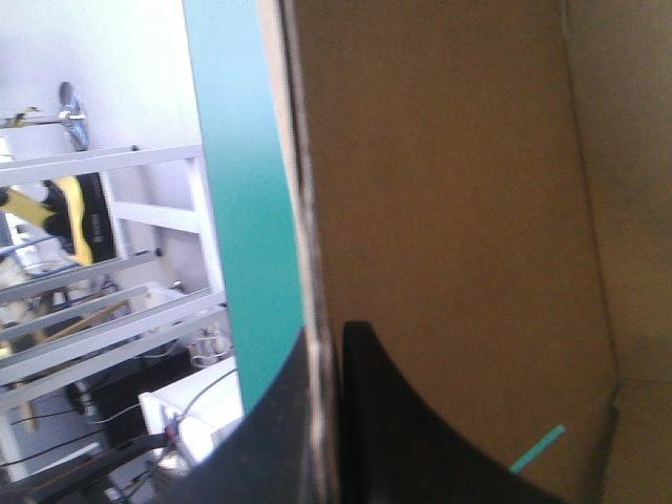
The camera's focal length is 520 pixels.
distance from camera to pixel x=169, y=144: 255.4 cm
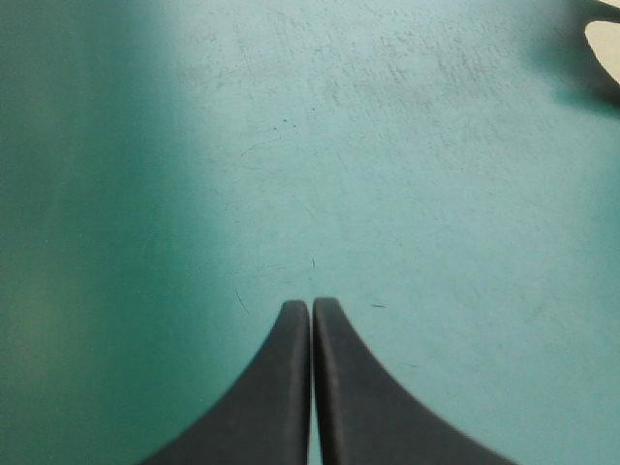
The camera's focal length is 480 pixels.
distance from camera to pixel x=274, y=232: 33.8 cm
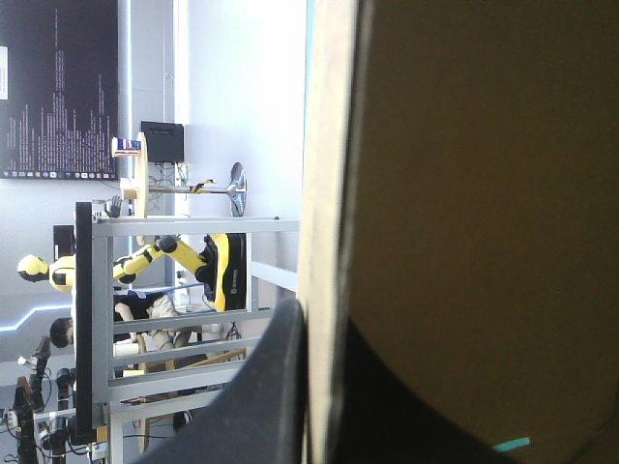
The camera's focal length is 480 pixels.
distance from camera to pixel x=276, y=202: 312.7 cm
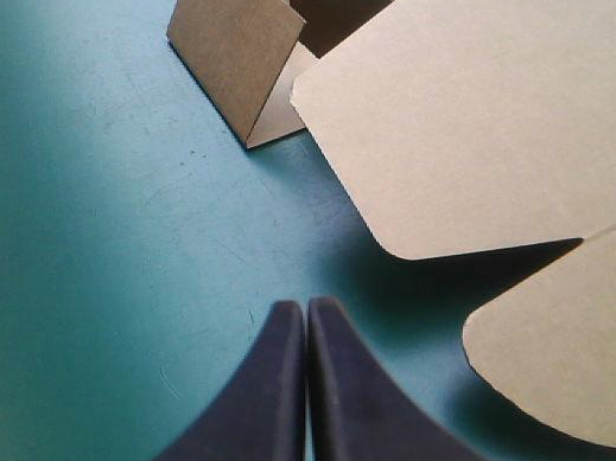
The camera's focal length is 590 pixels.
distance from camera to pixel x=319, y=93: 33.6 cm
